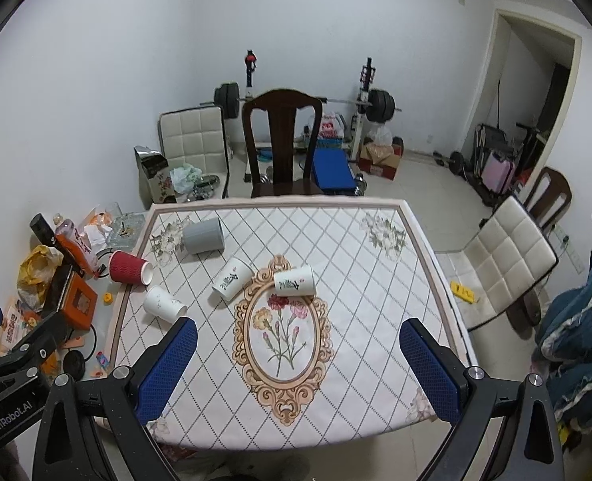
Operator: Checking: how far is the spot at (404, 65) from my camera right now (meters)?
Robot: Close to 1.792 meters.
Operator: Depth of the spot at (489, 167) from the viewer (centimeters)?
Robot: Roughly 209.6 centimeters from the viewpoint.
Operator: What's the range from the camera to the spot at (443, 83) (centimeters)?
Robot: Its depth is about 190.4 centimeters.
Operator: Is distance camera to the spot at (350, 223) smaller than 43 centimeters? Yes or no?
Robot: No.
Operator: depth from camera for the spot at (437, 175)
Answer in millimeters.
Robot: Depth: 2451 millimeters.
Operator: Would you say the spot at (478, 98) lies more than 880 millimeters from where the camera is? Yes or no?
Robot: Yes.
